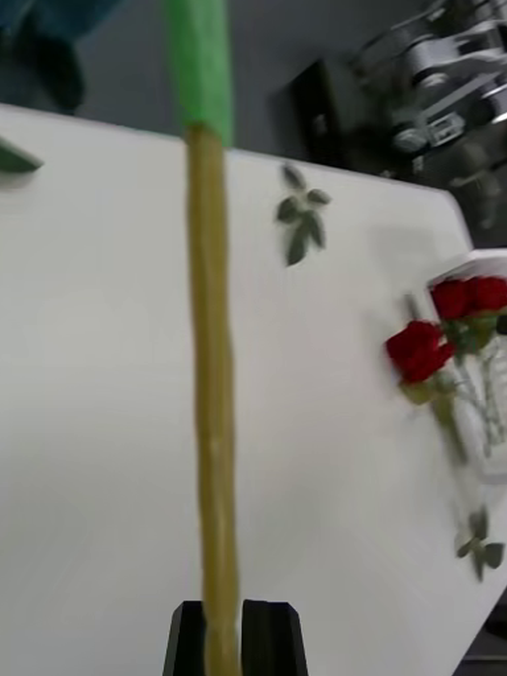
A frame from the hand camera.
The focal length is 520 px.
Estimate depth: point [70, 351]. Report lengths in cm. Somewhere near 41.5 centimeters.
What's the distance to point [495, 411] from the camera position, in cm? Estimated at 99.0 centimeters.
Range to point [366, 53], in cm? 309.4 centimeters from the camera.
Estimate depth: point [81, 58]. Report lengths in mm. Approximately 1613 millimeters.
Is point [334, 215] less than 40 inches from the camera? yes
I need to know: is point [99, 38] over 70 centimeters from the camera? yes
